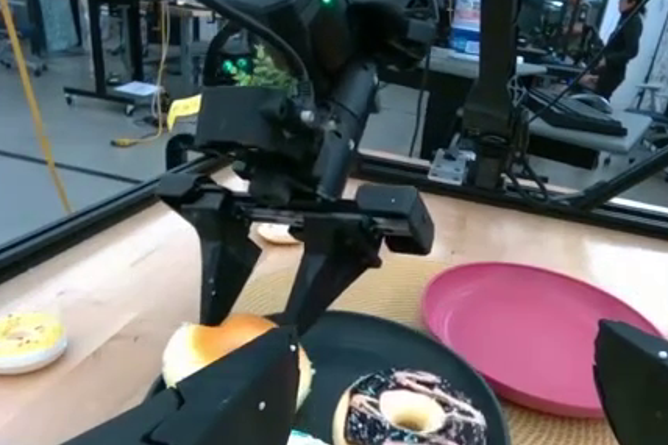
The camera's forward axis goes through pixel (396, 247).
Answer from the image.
1. hey, could you tell me where the donut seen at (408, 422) is compared to the gripper's fingertips? i'd like x, y, z in cm, with the camera's axes being x right, y down, z forward.
(-0.4, 7.4, 16.0)
